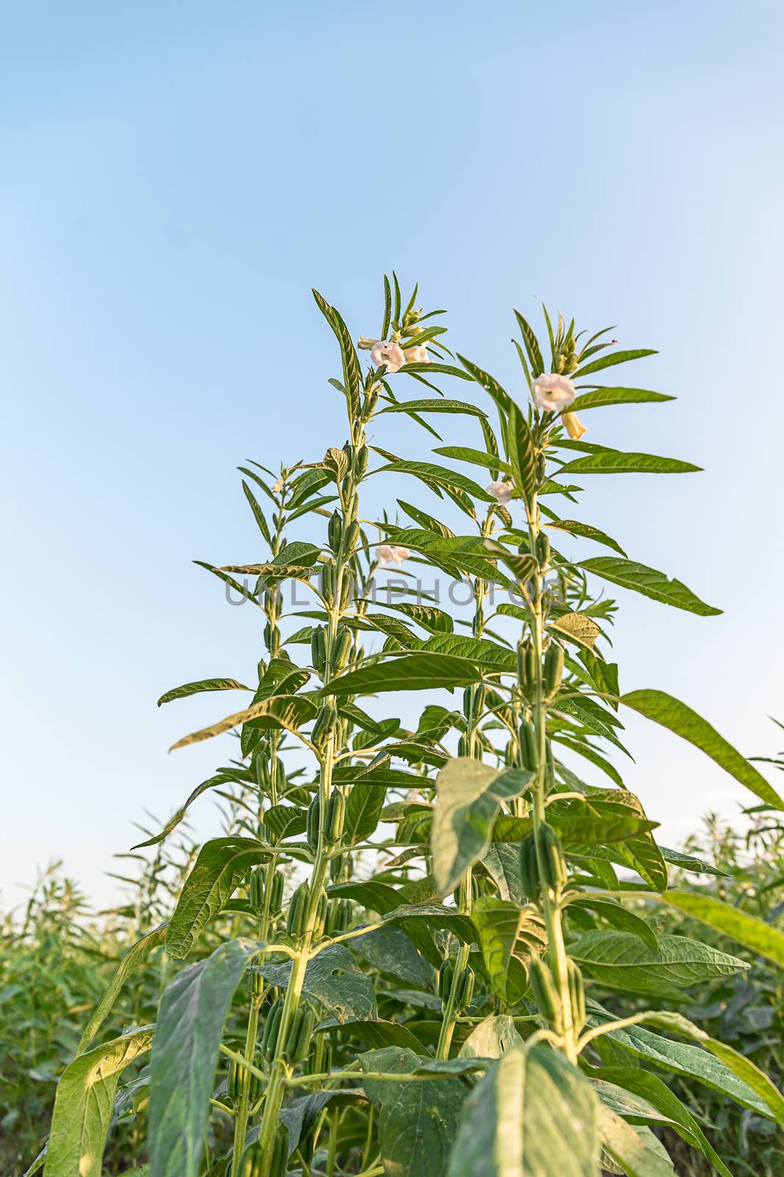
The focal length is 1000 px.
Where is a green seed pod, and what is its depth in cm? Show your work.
Pixel: (576, 994)
Endpoints: (570, 957), (578, 1033)
Size in pixels = √((578 − 570)² + (1033 − 957)²) = 76 px
True size ≈ 2.6 cm
Distance = focal length × true size ÷ size in pixels = 1000 × 2.6 ÷ 76 = 34.2 cm
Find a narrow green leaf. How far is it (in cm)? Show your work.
Pixel: (646, 582)
Endpoints: (582, 560), (719, 612)
Size in pixels = √((719 − 582)² + (612 − 560)²) = 147 px
True size ≈ 6.1 cm
Distance = focal length × true size ÷ size in pixels = 1000 × 6.1 ÷ 147 = 41.5 cm
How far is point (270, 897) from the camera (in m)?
0.538
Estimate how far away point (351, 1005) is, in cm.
42.4
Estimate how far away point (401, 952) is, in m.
0.526
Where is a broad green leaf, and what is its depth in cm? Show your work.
Pixel: (651, 962)
Endpoints: (571, 955), (748, 966)
Size in pixels = √((748 − 571)² + (966 − 955)²) = 177 px
True size ≈ 7.9 cm
Distance = focal length × true size ÷ size in pixels = 1000 × 7.9 ÷ 177 = 44.6 cm
